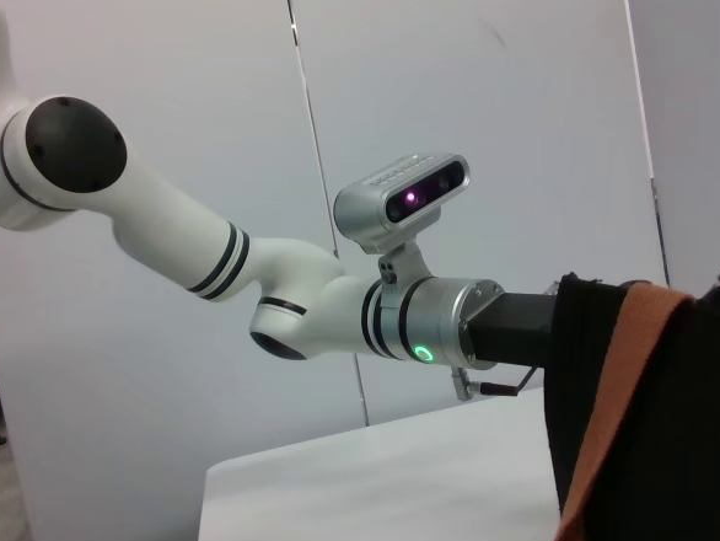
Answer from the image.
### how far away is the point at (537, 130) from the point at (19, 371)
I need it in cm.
66.7 centimeters.

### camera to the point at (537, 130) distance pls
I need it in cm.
91.0 centimeters.

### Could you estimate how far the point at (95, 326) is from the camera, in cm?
85.7 centimeters.

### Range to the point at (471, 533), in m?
0.559 meters.

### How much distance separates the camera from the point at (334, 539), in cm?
58.7 centimeters.

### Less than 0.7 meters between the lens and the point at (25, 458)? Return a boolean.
False

